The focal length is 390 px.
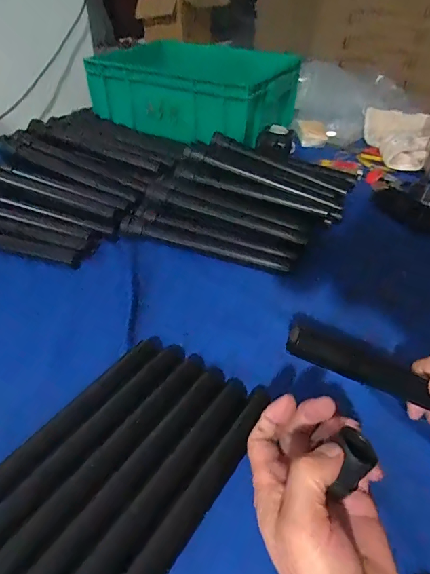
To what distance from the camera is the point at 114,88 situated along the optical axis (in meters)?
0.853

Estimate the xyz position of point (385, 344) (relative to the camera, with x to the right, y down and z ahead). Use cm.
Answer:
(19.2, 6.5, 43.5)

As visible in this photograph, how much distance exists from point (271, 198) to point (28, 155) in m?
0.401

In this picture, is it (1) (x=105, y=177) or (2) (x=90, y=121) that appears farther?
(2) (x=90, y=121)

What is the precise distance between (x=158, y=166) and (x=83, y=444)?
1.474 ft

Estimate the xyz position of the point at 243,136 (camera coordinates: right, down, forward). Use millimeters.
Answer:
(59, -309, 788)

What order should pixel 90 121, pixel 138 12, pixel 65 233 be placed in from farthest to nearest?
pixel 138 12
pixel 90 121
pixel 65 233

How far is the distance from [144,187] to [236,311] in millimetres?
266

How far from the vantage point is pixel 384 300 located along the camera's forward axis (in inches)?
19.38

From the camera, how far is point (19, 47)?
3.524 ft

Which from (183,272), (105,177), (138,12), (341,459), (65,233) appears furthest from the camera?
(138,12)

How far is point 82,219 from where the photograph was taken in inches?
22.94

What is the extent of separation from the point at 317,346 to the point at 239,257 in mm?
235

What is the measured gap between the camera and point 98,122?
0.757 m

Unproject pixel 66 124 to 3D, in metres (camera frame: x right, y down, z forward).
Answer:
(-0.270, -0.296, 0.703)

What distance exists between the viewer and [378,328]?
45.3 cm

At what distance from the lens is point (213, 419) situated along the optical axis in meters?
0.351

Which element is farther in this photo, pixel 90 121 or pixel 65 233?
pixel 90 121

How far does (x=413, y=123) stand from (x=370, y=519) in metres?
0.895

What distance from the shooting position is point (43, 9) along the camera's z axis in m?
1.051

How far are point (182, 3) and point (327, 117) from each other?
1026 mm

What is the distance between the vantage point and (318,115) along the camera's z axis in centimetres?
96.8

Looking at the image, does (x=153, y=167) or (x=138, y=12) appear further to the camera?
(x=138, y=12)
